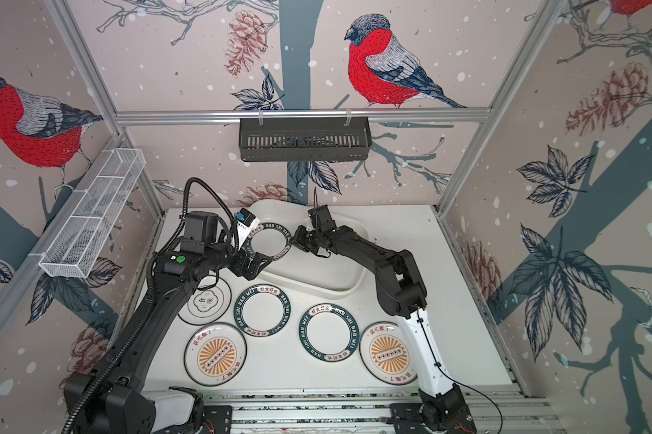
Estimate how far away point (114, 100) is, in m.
0.917
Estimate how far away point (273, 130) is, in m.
0.947
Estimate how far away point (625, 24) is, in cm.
56.6
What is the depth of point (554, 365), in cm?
74.1
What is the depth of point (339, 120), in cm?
94.3
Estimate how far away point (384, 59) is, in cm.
85.4
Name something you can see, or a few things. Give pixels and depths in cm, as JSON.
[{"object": "black hanging wire basket", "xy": [293, 138], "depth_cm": 108.2}]
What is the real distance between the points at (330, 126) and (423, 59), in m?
0.311
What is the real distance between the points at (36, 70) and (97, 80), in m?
0.185
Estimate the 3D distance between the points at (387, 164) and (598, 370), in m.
0.794
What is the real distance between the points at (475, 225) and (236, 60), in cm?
98.4
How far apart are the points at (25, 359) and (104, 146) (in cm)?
61.6
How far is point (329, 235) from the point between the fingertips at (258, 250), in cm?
20.9
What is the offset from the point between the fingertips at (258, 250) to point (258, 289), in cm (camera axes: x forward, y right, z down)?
21.0, -2.0, 14.1
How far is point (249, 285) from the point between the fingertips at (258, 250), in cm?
26.9
